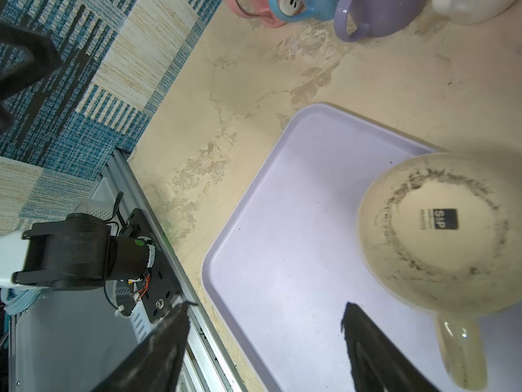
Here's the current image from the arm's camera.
Judging by the camera view, is the cream mug within 20 centimeters of the gripper's fingertips, straight-line? Return a boolean. -> True
Is it true that advancing the gripper 4.2 centimeters would make its fingertips undershoot the handle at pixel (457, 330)? Return a boolean. -> False
What horizontal direction in the frame should the handle be shifted so that it lines up with the gripper? -> Left.
Down or up in the picture: which way must the cream mug go to end up at the handle? -> Down.
